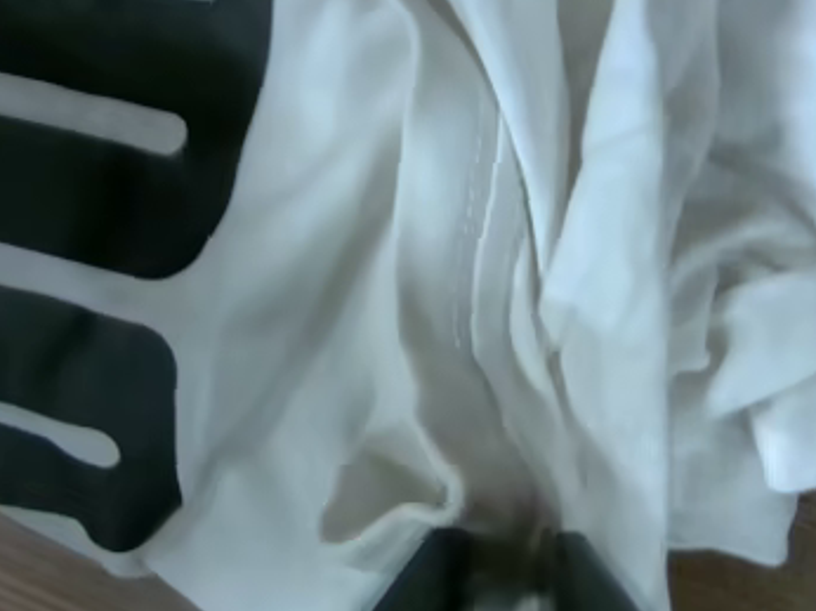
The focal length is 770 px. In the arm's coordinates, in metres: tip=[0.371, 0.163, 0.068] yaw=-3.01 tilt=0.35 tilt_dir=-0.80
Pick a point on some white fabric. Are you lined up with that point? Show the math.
White fabric: at (541, 310)
Spot straight below the gripper: (547, 463)
Offset right in the image ≈ -0.002 m
Offset up in the image ≈ 0.024 m
Image right, in the arm's axes = (cos(yaw), sin(yaw)) = (cos(-3.01), sin(-3.01)) = (-0.991, -0.131)
Image up, in the arm's axes = (-sin(yaw), cos(yaw)) = (0.131, -0.991)
Move = offset right × image right + offset up × image up = -0.002 × (-0.991, -0.131) + 0.024 × (0.131, -0.991) = (0.005, -0.024) m
New position = tip + move = (0.371, 0.163) + (0.005, -0.024) = (0.376, 0.139) m
Length of the move = √(0.005² + (-0.024)²) = 0.025 m
Lined up (within 0.02 m)? 0.025 ≥ 0.02, so no
